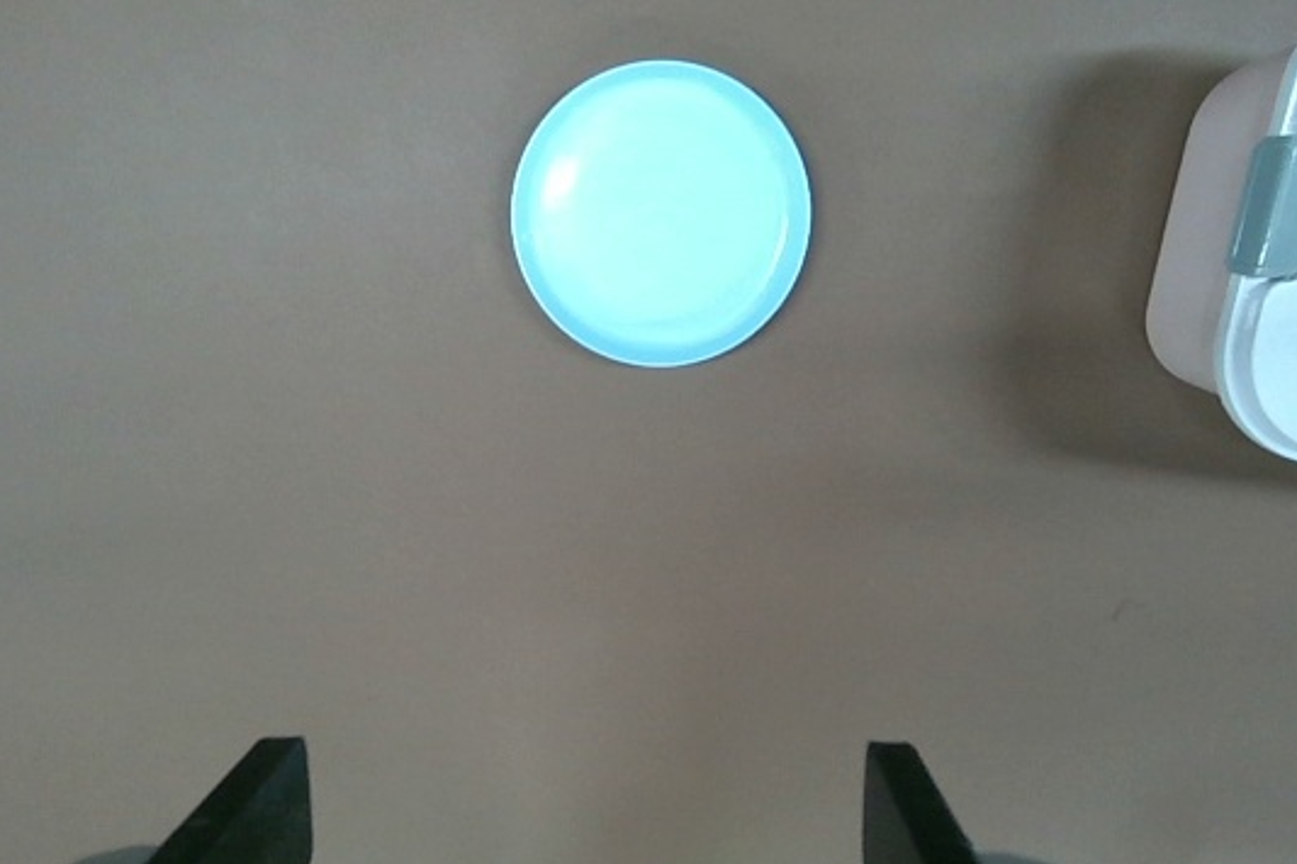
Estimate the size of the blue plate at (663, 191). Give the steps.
True span ≈ 18.5 cm
Opposite edges: (660, 62), (660, 366)
Apparent span = 366 - 62 = 304 px
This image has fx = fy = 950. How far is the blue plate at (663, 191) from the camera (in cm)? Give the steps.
Distance = focal length * true span / apparent span = 950 * 18.5 / 304 = 57.8 cm
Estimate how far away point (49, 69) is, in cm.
59.3
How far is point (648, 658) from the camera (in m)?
0.67
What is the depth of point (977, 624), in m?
0.65
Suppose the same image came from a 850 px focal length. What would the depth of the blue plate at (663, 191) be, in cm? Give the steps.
Distance = focal length * true span / apparent span = 850 * 18.5 / 304 = 51.7 cm
